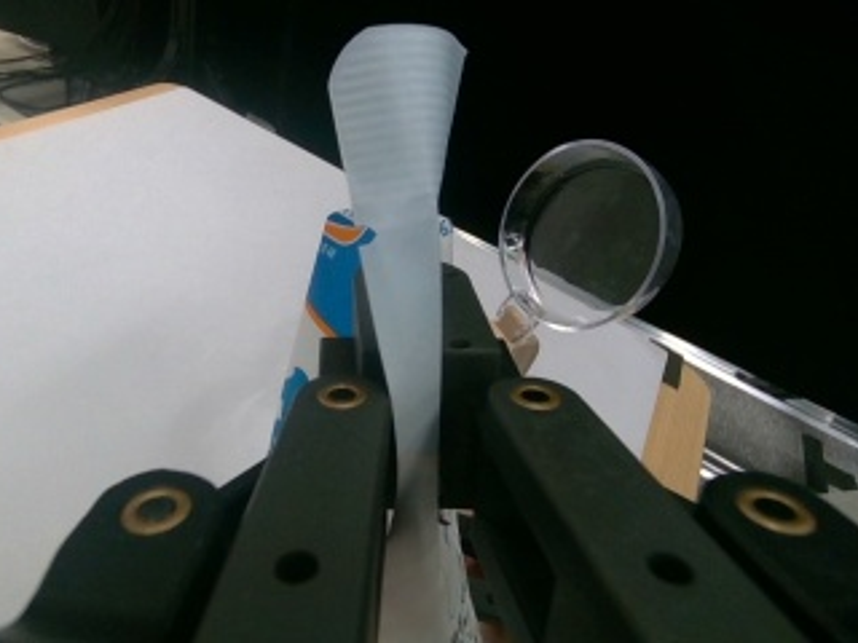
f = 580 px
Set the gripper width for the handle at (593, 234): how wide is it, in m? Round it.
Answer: 0.08 meters
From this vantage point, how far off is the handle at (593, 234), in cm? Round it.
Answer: 25 centimeters, roughly.
